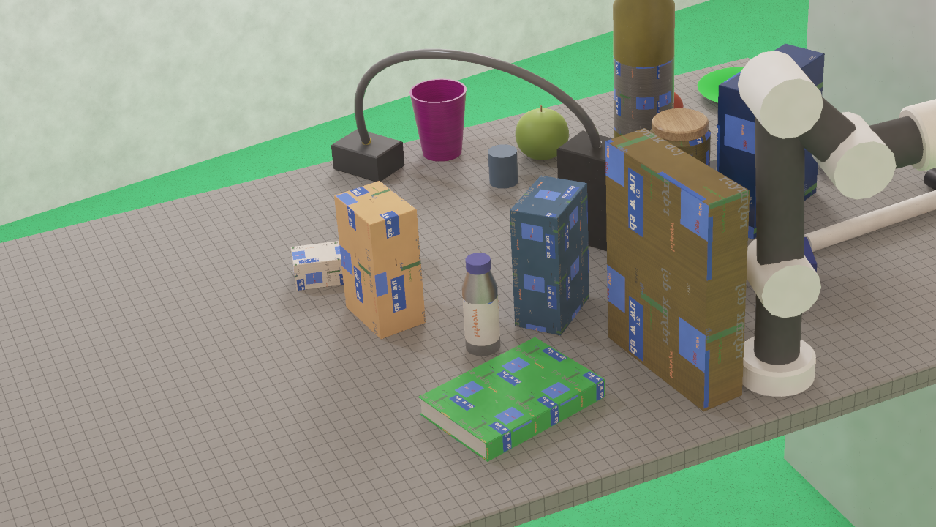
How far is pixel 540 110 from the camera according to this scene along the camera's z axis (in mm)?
2427

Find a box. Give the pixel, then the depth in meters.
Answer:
(380,258), 2.007 meters

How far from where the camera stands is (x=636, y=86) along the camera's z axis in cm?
236.6

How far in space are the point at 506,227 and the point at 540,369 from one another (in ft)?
1.282

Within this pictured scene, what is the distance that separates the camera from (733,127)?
7.099ft

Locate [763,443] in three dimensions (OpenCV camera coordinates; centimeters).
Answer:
(58.8, 35.8, 327.9)

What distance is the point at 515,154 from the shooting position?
237.0 cm

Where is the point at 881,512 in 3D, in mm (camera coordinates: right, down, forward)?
(740, 446, 2952)

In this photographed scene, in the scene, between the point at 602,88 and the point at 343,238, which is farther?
the point at 602,88

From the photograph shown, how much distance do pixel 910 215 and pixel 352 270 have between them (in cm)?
76.5

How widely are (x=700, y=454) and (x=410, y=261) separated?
0.436 metres

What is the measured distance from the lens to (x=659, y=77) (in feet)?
7.748

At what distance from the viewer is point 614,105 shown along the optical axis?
2419mm

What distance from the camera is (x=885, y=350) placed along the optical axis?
1982 mm

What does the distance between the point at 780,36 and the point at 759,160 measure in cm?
332.1

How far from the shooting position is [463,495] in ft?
5.868

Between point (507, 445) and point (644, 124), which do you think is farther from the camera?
point (644, 124)

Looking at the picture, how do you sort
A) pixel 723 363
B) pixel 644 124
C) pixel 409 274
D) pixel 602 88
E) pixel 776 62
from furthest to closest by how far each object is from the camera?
pixel 602 88
pixel 644 124
pixel 409 274
pixel 723 363
pixel 776 62
